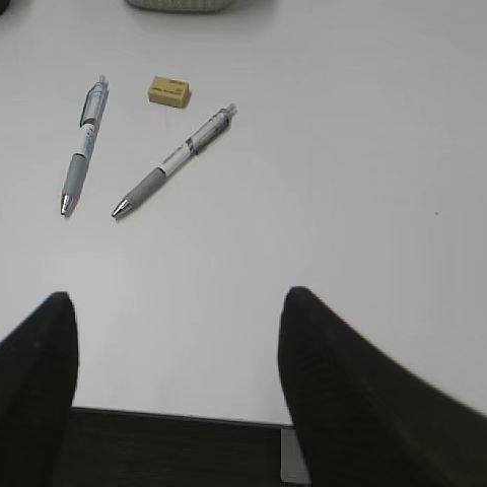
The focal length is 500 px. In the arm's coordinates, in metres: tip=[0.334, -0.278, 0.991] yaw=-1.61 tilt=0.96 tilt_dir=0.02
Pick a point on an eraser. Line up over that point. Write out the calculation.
Eraser: at (165, 91)
Where the gripper would land: (204, 440)
Gap right in the picture ≈ -0.022 m
Gap up in the picture ≈ 0.280 m
Picture right, in the arm's axes = (cos(yaw), sin(yaw)) = (cos(-1.61), sin(-1.61)) = (-0.039, -0.999)
Picture up, in the arm's axes = (-sin(yaw), cos(yaw)) = (0.999, -0.039)
Move = gap right · picture right + gap up · picture up = -0.022 · (-0.039, -0.999) + 0.280 · (0.999, -0.039) = (0.281, 0.011) m
Goal = tip + move = (0.334, -0.278) + (0.281, 0.011) = (0.615, -0.267) m
Length of the move = √(0.281² + 0.011²) = 0.281 m
Lined up before the move (within 0.02 m)? 0.281 ≥ 0.02, so no
